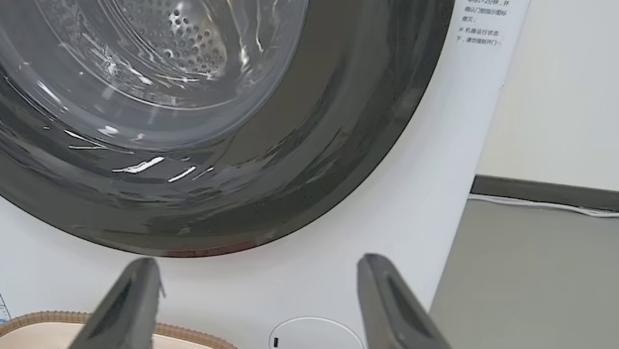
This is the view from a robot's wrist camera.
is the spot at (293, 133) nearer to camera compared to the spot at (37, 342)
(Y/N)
Y
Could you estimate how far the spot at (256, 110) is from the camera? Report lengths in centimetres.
39.5 centimetres
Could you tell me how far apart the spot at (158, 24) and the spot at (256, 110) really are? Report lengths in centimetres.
13.7 centimetres
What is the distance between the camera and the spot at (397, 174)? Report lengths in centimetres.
44.1 centimetres
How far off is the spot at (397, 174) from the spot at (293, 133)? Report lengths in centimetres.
10.5 centimetres
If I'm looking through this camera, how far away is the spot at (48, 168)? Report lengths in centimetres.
45.5 centimetres
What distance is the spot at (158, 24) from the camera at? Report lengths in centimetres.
44.0 centimetres
